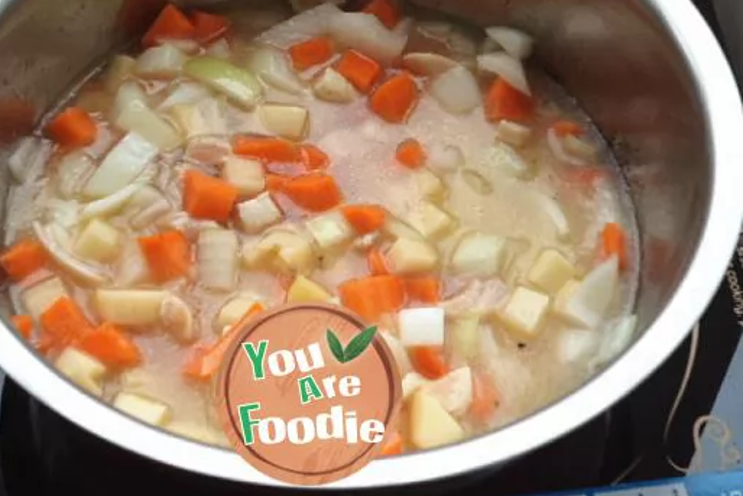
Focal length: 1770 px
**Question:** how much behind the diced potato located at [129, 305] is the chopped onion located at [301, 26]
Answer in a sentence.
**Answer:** The chopped onion located at [301, 26] is 0.083 meters farther back.

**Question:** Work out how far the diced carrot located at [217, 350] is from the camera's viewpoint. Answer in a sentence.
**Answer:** The depth is 0.523 meters.

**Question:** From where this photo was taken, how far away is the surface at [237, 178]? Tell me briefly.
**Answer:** Depth: 0.567 meters.

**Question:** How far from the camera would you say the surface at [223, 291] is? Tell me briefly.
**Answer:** Maybe 0.545 meters.

